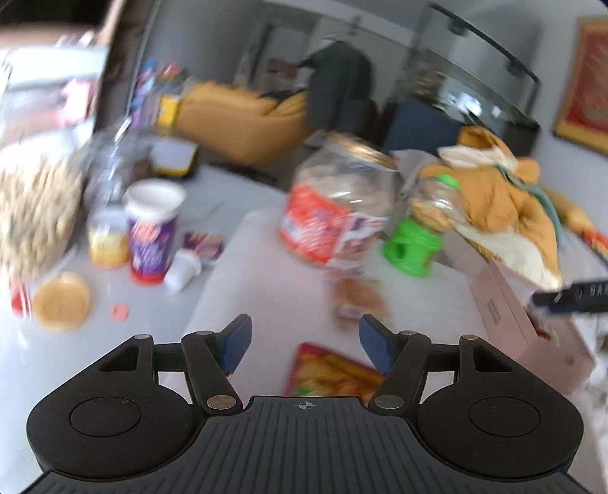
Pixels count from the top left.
depth of point (226, 418)
Depth: 5.4 cm.

Point to a pink box, then give the depth in cm.
(532, 342), 23.5 cm

Could you estimate how far the big cookie jar at (342, 217) is from the camera?
I'd estimate 29.0 cm.

At which pixel can you see the green candy dispenser, and how far away, in cm?
(418, 239), 37.9 cm

The red snack packet at (334, 374) is it farther from camera than point (90, 271)?
No

